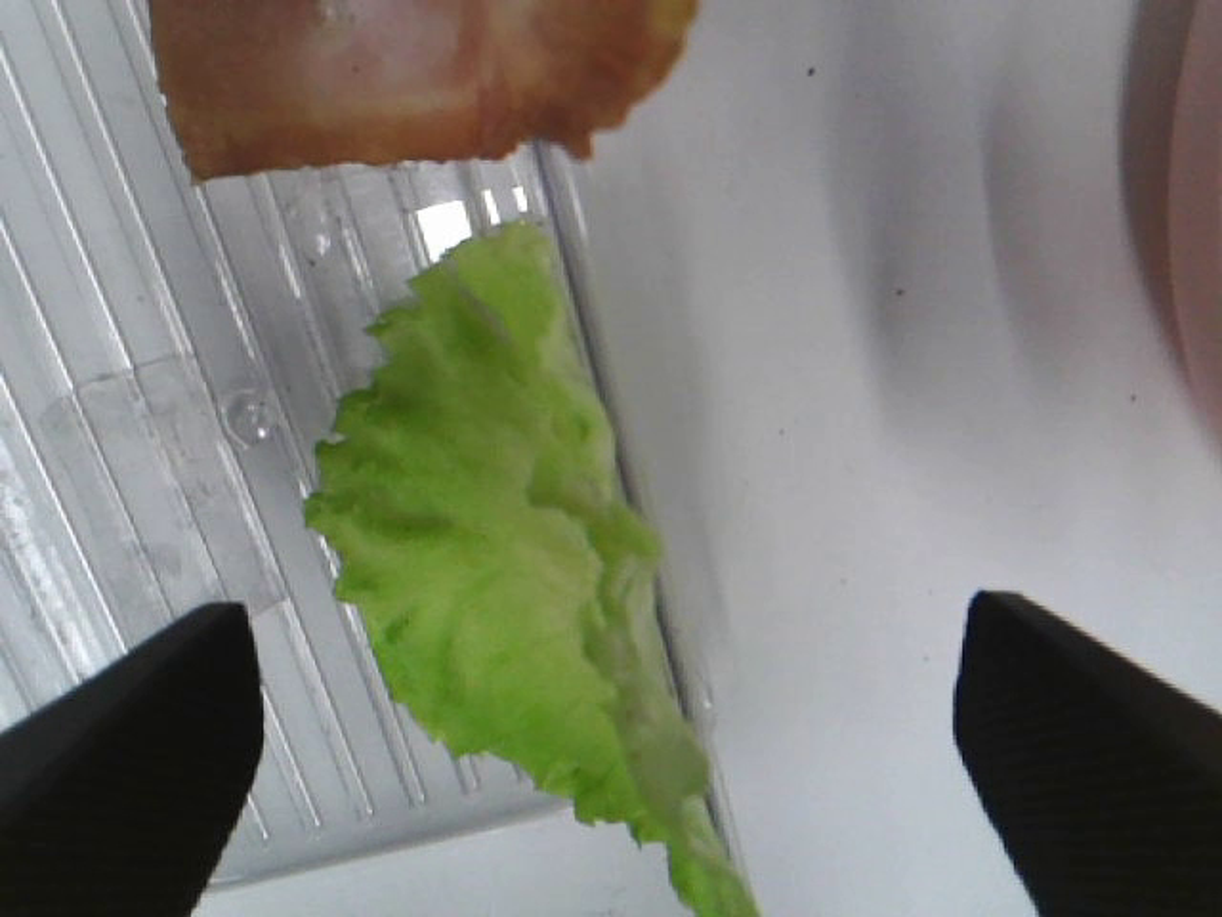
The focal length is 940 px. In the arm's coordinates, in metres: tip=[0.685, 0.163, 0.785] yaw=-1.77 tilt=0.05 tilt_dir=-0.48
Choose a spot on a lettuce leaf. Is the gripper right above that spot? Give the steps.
Lettuce leaf: at (508, 575)
Spot straight below the gripper: (597, 497)
Gap right in the picture ≈ -0.015 m
Gap up in the picture ≈ -0.010 m
Picture right, in the arm's axes = (cos(yaw), sin(yaw)) = (cos(-1.77), sin(-1.77)) = (-0.198, -0.980)
Picture up, in the arm's axes = (-sin(yaw), cos(yaw)) = (0.980, -0.198)
Move = gap right * picture right + gap up * picture up = -0.015 * (-0.198, -0.980) + (-0.010) * (0.980, -0.198) = (-0.007, 0.017) m
New position = tip + move = (0.685, 0.163) + (-0.007, 0.017) = (0.678, 0.180) m
Length of the move = sqrt((-0.007)^2 + 0.017^2) = 0.018 m
Lined up (within 0.02 m)? 0.018 < 0.02, so yes
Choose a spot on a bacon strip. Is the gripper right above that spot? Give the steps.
Bacon strip: at (401, 75)
Spot straight below the gripper: (597, 497)
Gap right in the picture ≈ -0.031 m
Gap up in the picture ≈ 0.071 m
Picture right, in the arm's axes = (cos(yaw), sin(yaw)) = (cos(-1.77), sin(-1.77)) = (-0.198, -0.980)
Picture up, in the arm's axes = (-sin(yaw), cos(yaw)) = (0.980, -0.198)
Move = gap right * picture right + gap up * picture up = -0.031 * (-0.198, -0.980) + 0.071 * (0.980, -0.198) = (0.076, 0.016) m
New position = tip + move = (0.685, 0.163) + (0.076, 0.016) = (0.761, 0.179) m
Length of the move = sqrt(0.076^2 + 0.016^2) = 0.078 m
Lined up (within 0.02 m)? 0.078 >= 0.02, so no
